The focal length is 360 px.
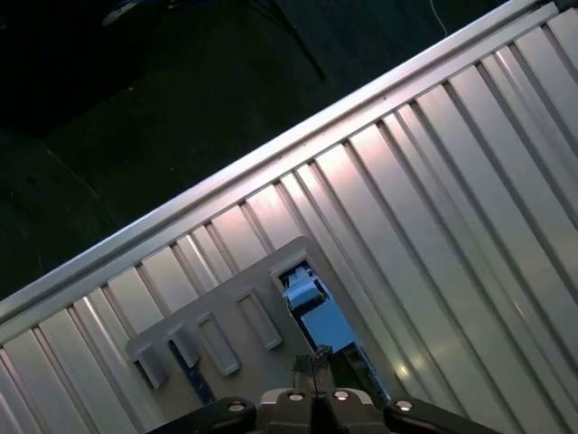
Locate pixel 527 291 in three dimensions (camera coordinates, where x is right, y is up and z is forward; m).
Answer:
(0.238, -0.070, 0.352)

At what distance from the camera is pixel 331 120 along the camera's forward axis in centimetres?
35.7

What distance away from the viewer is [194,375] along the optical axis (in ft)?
1.067

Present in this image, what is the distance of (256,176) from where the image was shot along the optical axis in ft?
1.163

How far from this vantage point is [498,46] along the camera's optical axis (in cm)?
36.0

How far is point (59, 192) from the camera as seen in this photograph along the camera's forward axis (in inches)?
45.82

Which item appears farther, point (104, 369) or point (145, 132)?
point (145, 132)

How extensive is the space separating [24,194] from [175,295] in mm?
1129

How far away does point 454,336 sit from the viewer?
351 mm

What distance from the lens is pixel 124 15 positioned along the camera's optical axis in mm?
1149

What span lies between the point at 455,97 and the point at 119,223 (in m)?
1.081

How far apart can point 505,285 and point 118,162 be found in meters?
1.148

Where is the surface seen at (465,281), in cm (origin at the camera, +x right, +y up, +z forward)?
(17.5, -6.0, 35.2)

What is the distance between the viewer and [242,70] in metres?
1.176

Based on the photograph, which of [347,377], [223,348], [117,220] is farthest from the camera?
[117,220]

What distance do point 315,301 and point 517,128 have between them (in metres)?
0.303

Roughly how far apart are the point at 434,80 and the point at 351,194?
145 mm

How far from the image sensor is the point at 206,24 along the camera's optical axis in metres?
1.181

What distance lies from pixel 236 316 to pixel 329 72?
1040 millimetres

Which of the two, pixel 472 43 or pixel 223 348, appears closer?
pixel 223 348

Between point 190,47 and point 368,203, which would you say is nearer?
point 368,203

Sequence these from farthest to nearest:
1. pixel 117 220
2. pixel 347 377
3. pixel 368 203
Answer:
pixel 117 220 → pixel 368 203 → pixel 347 377

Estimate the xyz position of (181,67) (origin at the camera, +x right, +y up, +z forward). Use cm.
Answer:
(-35.7, 50.7, 117.3)
